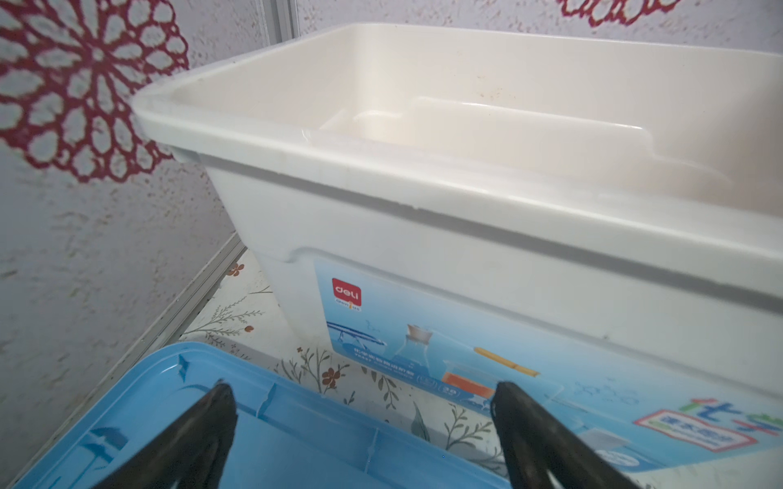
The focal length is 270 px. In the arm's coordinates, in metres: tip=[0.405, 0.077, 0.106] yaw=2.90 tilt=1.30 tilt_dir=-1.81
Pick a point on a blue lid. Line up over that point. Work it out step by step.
Blue lid: at (306, 442)
Going straight down, the gripper lands at: (367, 468)
Offset right in the picture ≈ -0.038 m
Offset up in the picture ≈ 0.012 m
Picture right, in the arm's axes = (cos(yaw), sin(yaw)) = (cos(2.90), sin(2.90)) = (-0.971, 0.239)
Picture up, in the arm's axes = (-sin(yaw), cos(yaw)) = (-0.239, -0.971)
Move = offset right · picture right + offset up · picture up = -0.038 · (-0.971, 0.239) + 0.012 · (-0.239, -0.971) = (0.034, -0.021) m
Target = tip + move = (0.405, 0.077) + (0.034, -0.021) = (0.439, 0.056) m
Length of the move = √(0.034² + (-0.021)²) = 0.040 m
Lined up before moving (within 0.02 m)? 0.040 ≥ 0.02, so no
